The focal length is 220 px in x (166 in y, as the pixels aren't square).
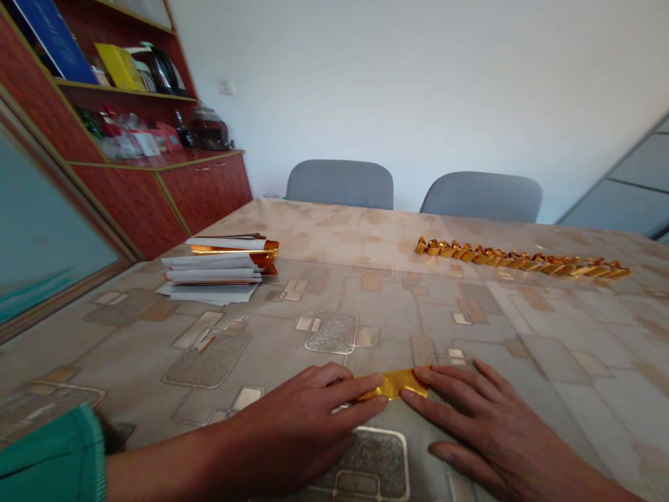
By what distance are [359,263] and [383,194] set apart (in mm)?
511

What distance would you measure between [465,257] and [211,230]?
61.7 cm

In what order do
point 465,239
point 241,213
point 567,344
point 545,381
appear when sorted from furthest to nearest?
point 241,213, point 465,239, point 567,344, point 545,381

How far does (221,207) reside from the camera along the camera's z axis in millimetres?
1535

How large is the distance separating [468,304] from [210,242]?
0.472 m

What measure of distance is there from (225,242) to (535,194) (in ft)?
3.200

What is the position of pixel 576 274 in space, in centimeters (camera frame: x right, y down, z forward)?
(53.9, 7.0, 45.3)

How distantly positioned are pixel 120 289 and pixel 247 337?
252mm

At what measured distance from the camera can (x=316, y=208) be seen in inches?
28.78

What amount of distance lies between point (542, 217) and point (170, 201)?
2.349 meters

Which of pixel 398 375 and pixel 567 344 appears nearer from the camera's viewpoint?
pixel 398 375

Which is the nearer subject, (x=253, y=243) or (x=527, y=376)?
(x=527, y=376)

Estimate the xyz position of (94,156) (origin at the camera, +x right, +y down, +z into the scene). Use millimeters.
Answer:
(-1047, -550, 1025)

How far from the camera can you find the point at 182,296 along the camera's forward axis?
0.367 metres

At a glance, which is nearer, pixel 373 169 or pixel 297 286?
pixel 297 286

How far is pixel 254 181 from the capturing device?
5.945ft

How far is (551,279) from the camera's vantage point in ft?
1.447

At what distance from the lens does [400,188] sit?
1594mm

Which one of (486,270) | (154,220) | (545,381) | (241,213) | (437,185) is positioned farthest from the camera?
(154,220)

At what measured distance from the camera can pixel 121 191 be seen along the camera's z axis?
1.135 m

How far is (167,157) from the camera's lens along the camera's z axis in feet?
4.463

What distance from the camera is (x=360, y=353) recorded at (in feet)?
0.945

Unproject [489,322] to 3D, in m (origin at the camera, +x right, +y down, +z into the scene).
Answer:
(0.246, 0.151, 0.335)
